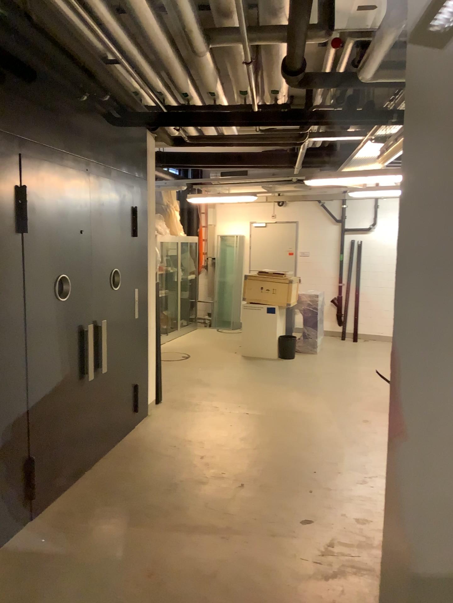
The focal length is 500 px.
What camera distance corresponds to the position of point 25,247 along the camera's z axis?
2512 mm

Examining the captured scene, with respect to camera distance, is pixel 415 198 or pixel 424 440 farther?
pixel 415 198

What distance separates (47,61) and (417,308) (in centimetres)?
223

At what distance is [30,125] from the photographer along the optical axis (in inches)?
93.1

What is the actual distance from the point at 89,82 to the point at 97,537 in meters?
2.67

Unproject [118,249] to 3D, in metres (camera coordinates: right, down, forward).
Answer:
(-1.00, -0.42, 4.68)

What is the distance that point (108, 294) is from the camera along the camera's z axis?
4555 mm

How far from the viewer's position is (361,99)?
2.25 meters

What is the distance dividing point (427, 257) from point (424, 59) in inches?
12.1

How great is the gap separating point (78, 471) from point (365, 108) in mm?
3351

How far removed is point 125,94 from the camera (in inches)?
91.9

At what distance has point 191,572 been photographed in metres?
0.66

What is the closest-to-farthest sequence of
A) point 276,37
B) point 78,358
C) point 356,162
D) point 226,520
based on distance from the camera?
point 356,162 < point 276,37 < point 226,520 < point 78,358

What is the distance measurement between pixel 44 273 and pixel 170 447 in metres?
2.44

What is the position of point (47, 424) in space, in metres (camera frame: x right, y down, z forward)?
(-1.26, 0.91, 3.55)

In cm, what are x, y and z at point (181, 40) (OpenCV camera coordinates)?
(-25, -144, 283)

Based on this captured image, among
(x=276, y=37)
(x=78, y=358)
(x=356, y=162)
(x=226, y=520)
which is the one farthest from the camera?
(x=78, y=358)

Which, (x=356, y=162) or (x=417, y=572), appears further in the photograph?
(x=356, y=162)

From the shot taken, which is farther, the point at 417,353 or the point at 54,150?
the point at 54,150

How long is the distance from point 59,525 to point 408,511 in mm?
3047

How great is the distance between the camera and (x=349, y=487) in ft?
12.7

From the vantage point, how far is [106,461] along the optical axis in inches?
167

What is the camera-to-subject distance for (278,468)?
4.15 m
